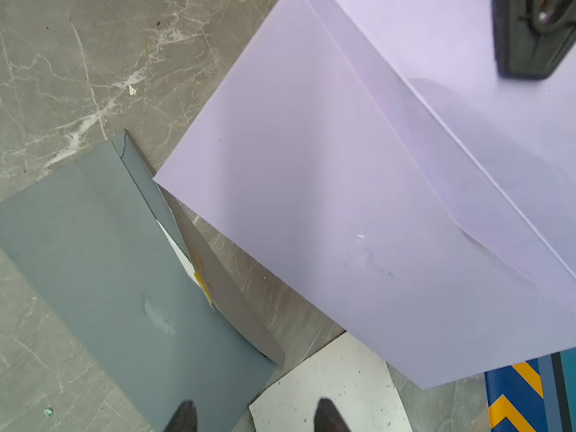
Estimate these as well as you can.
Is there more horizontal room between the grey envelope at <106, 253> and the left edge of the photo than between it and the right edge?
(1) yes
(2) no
(2) no
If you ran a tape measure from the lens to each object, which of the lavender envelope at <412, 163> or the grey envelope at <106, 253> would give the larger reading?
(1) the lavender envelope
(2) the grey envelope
(2) the grey envelope
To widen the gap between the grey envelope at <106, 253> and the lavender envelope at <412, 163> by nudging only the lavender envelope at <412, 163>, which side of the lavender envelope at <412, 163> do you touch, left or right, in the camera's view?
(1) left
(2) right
(1) left
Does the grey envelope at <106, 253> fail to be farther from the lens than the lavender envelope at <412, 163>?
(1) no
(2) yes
(1) no
